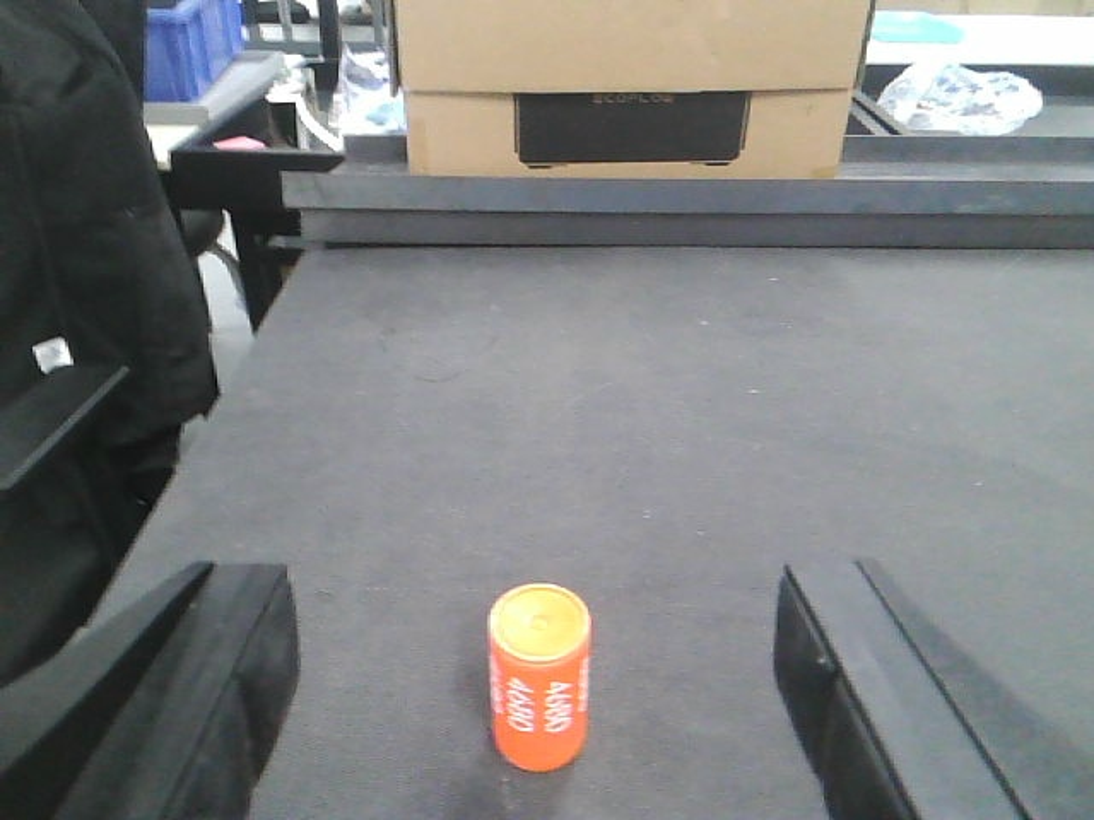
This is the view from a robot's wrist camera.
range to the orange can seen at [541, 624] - 0.377 metres
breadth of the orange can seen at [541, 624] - 0.044 metres
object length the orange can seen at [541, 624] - 0.088 metres
